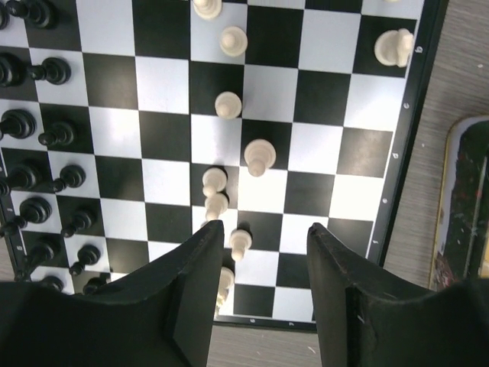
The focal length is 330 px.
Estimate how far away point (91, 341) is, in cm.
4.5
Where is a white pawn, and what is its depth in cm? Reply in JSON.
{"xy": [258, 151], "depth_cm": 20.6}
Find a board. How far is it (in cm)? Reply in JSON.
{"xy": [333, 105], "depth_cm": 20.1}
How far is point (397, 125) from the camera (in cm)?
20.4
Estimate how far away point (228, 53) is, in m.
0.185
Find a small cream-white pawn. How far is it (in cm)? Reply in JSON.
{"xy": [393, 45], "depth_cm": 17.0}
